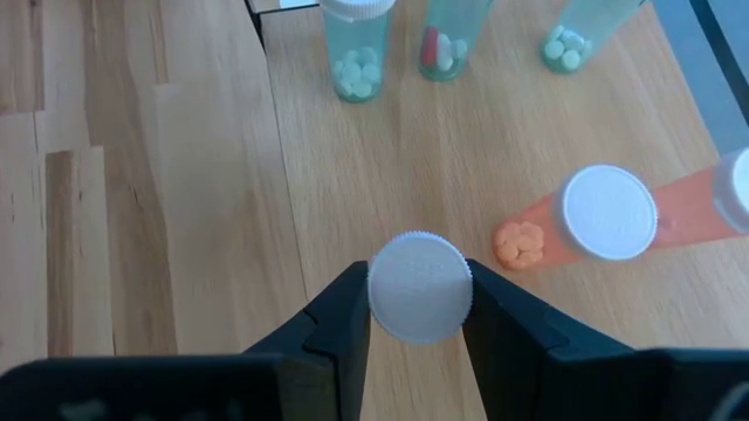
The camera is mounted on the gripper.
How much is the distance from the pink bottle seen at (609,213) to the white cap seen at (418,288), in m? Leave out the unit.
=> 0.055
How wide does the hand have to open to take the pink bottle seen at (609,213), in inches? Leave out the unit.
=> 0.9
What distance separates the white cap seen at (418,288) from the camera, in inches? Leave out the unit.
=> 3.7
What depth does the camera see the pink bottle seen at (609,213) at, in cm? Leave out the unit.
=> 10.0
